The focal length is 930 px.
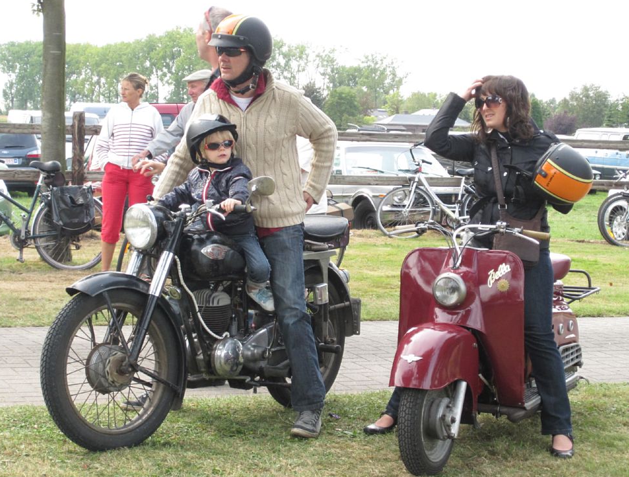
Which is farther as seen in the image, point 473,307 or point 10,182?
point 10,182

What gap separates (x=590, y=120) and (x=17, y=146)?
1534 centimetres

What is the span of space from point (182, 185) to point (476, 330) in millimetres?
1573

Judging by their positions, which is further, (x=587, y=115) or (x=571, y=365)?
(x=587, y=115)

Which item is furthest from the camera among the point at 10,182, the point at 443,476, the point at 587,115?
the point at 587,115

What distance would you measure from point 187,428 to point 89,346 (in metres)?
0.75

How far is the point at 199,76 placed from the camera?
702 cm

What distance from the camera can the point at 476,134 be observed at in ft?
15.3

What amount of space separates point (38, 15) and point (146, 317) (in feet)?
27.9

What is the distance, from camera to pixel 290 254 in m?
4.64

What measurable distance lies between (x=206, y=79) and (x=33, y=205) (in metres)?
4.37

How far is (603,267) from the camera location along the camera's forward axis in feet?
40.2

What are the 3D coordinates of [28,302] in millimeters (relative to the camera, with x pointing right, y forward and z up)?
(-2554, 8275, -573)

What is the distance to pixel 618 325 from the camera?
833cm

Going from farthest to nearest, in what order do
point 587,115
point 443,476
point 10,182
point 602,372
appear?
point 587,115, point 10,182, point 602,372, point 443,476

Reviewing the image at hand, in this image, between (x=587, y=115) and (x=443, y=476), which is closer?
(x=443, y=476)

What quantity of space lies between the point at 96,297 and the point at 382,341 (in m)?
3.63

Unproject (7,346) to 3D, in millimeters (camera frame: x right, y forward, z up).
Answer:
(-2174, 6566, -762)

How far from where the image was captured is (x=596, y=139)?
17788 millimetres

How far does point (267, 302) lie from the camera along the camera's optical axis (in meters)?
4.67

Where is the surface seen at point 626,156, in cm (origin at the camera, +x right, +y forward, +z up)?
(717, 2164, 190)

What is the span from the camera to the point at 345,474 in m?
4.10

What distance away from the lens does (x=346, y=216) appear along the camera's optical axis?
26.4 ft
